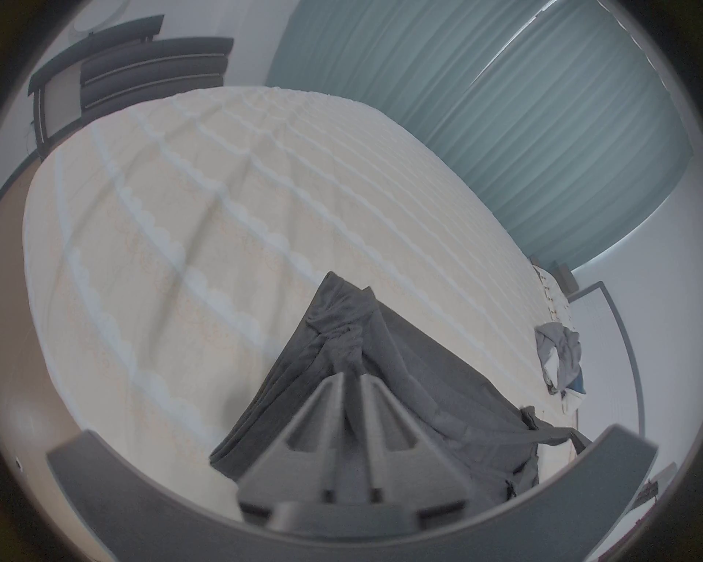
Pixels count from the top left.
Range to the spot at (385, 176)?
14.2 inches.

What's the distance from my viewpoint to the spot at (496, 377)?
9.7 inches.

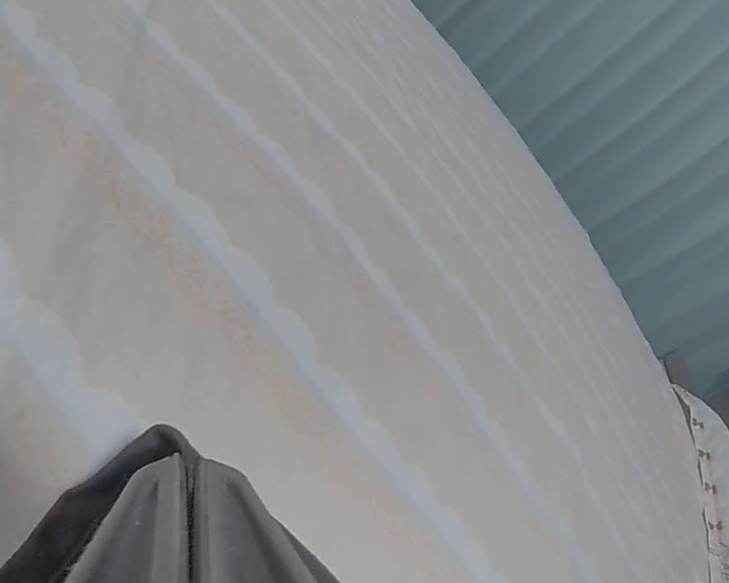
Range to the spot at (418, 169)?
14.7 inches.

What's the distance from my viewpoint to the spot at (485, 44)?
50.1 inches.

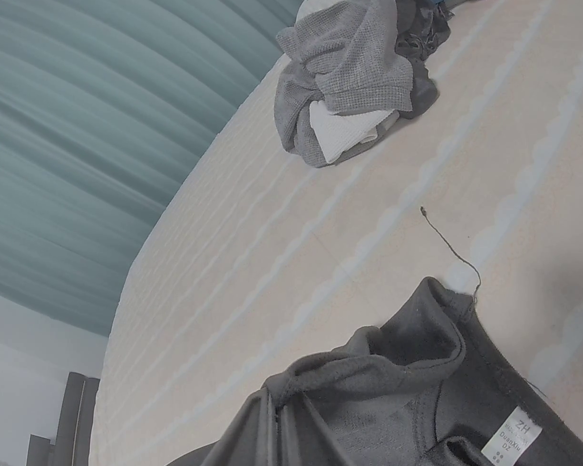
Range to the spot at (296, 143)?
13.9 inches.

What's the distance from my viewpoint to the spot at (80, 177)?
46.8 inches.

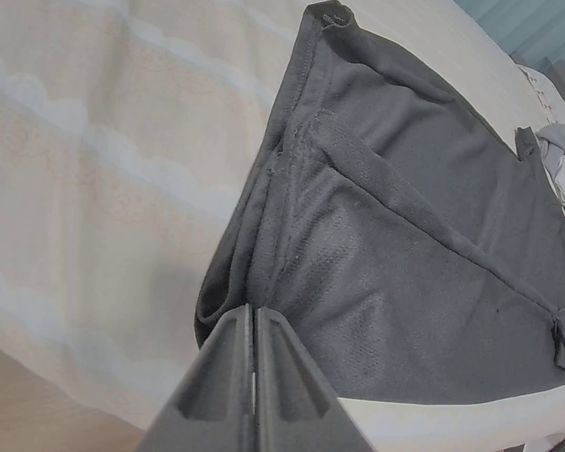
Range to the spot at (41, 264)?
3.1 inches.

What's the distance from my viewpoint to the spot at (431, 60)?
12.2 inches.

